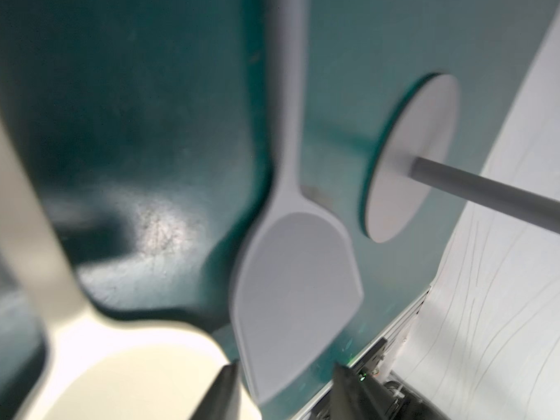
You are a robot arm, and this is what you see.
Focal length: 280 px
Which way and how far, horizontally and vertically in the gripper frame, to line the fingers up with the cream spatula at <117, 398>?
It's 3 inches to the left and 1 inch down.
